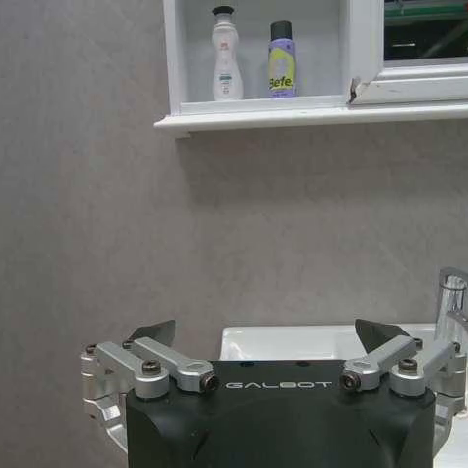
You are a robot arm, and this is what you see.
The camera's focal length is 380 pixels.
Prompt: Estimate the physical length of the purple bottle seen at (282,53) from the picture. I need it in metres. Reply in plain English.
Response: Maybe 0.052 meters.

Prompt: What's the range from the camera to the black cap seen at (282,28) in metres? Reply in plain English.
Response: I'd estimate 0.271 meters.

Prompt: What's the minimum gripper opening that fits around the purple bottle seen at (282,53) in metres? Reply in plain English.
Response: The purple bottle seen at (282,53): about 0.018 meters.

